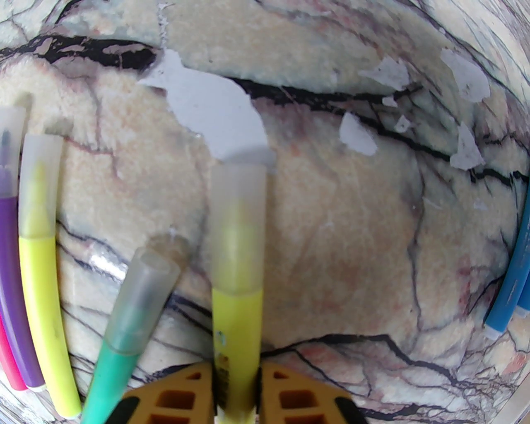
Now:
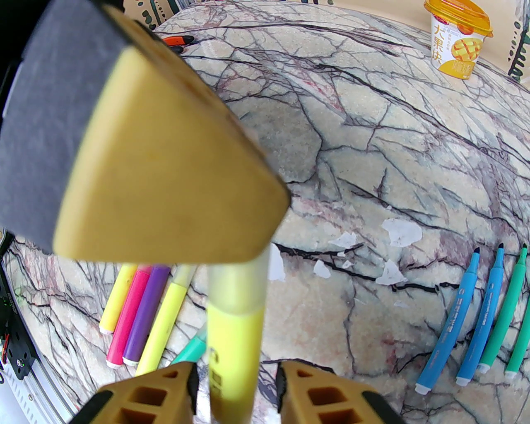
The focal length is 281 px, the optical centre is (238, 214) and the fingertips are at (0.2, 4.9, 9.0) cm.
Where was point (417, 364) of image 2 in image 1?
[487, 297]
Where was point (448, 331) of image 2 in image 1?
[526, 251]
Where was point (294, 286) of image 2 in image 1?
[302, 181]
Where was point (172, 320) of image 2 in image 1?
[56, 305]
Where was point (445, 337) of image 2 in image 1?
[524, 260]
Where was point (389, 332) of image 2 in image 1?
[467, 254]
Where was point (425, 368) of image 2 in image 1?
[496, 303]
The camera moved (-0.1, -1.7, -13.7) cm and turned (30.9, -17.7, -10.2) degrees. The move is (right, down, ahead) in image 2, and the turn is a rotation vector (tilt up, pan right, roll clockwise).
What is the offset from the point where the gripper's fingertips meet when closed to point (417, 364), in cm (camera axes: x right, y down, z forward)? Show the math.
Same point in image 1: (487, 297)
Lens distortion: too large to triangulate
Depth ≈ 14.7 cm
Right of the camera ≈ 13.2 cm
Down from the camera ≈ 11.1 cm
From the fingertips = (right, down, depth) − fingertips = (13.2, 11.1, 14.7) − (0.2, 4.9, 9.0) = (13.0, 6.2, 5.7) cm
Between the fingers? no
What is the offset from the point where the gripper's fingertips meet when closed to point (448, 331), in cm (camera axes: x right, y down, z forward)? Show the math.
Same point in image 1: (526, 251)
Lens distortion: too large to triangulate
Depth ≈ 14.0 cm
Right of the camera ≈ 15.2 cm
Down from the camera ≈ 8.4 cm
From the fingertips = (right, down, depth) − fingertips = (15.2, 8.4, 14.0) − (0.2, 4.9, 9.0) = (15.0, 3.5, 5.0) cm
Between the fingers? no
